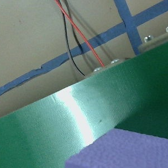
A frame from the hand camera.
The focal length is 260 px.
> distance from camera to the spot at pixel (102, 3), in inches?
9.5 inches
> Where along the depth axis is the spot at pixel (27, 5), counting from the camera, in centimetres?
28.4 centimetres
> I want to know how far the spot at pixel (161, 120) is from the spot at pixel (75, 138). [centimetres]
6.4 centimetres
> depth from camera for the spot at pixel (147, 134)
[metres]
0.158 metres
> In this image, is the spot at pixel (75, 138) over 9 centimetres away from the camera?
Yes
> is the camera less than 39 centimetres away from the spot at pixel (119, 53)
Yes
